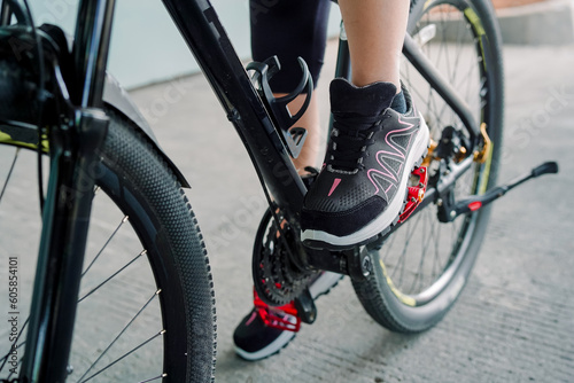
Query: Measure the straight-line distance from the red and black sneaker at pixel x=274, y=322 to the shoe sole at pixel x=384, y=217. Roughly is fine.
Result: About 11 inches
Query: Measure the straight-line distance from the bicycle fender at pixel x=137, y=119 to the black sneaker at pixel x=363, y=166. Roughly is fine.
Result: About 11 inches
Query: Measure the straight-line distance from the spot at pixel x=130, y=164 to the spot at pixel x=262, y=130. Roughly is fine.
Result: About 8 inches
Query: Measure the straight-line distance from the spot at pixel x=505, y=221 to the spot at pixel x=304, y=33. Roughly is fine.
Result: About 32 inches
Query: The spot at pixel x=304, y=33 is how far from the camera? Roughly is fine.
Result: About 47 inches
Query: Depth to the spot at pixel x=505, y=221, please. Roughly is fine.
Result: About 72 inches
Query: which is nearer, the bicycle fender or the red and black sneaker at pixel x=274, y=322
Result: The bicycle fender
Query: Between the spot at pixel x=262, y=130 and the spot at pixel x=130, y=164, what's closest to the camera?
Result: The spot at pixel x=130, y=164
